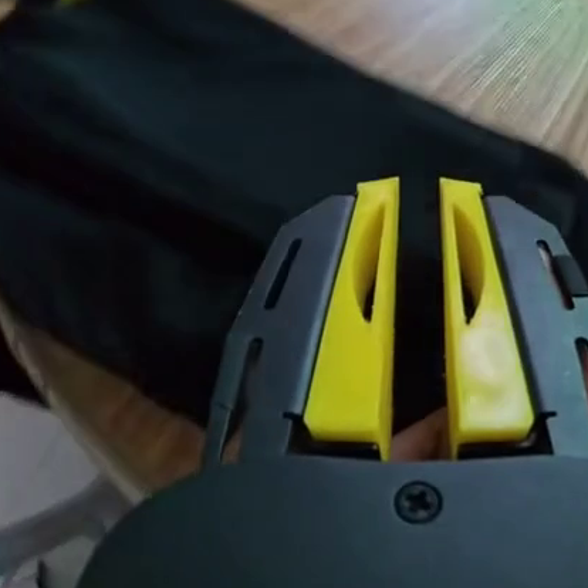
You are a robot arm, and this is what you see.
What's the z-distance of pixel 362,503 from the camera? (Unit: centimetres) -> Approximately 5.2 centimetres.
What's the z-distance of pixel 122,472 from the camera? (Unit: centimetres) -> Approximately 20.6 centimetres.
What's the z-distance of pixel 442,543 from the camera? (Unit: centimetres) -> Approximately 4.6 centimetres.
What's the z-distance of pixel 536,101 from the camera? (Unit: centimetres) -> Approximately 27.1 centimetres.
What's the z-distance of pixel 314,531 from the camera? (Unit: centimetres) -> Approximately 5.1 centimetres.
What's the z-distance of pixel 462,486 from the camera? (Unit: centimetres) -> Approximately 4.9 centimetres.
